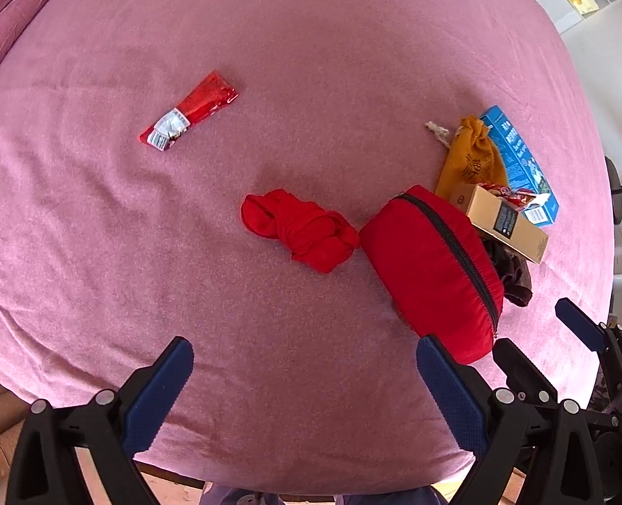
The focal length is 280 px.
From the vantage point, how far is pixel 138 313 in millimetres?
210

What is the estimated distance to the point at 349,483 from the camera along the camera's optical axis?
0.23 m

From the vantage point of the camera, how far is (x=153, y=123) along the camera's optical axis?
23.0 centimetres

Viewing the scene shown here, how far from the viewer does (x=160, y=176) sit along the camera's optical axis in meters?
0.23

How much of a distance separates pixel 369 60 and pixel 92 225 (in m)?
0.36

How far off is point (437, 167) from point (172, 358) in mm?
306

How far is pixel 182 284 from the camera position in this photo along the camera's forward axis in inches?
8.73

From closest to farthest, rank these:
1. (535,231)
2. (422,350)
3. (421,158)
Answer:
(422,350), (535,231), (421,158)

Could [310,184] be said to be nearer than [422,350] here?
No

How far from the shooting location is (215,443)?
0.21m

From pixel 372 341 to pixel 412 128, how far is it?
0.23 meters

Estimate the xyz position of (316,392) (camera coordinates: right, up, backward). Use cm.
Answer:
(0.6, -13.0, -23.4)

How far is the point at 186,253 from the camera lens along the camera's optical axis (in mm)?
226

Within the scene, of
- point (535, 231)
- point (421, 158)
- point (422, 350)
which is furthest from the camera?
point (421, 158)

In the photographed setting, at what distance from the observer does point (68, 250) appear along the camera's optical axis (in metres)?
0.20

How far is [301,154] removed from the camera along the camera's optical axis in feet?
0.83

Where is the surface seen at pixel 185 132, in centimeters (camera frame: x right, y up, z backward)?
(-12.3, 11.9, -23.4)

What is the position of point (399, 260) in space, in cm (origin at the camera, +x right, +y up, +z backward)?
(7.2, -0.6, -21.6)

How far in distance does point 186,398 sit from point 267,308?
11.7 centimetres

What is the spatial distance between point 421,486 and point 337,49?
0.58 meters

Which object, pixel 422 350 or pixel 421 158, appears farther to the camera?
pixel 421 158

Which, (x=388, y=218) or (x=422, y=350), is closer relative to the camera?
(x=422, y=350)

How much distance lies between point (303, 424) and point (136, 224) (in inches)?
9.72
